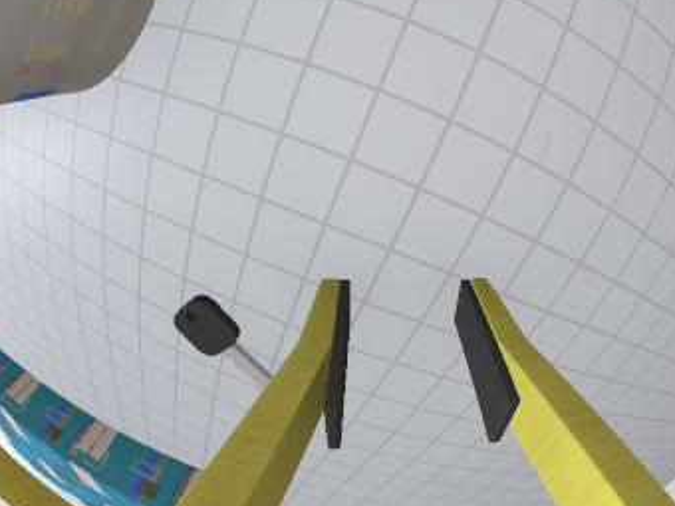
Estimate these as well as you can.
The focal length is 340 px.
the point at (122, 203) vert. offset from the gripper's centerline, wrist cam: up 2.3 centimetres
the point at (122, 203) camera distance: 8.7 centimetres
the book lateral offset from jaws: left 16.9 centimetres
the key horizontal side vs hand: left
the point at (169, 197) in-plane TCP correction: left 6.3 centimetres / up 2.5 centimetres
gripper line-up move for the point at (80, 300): left 12.1 centimetres / down 1.8 centimetres
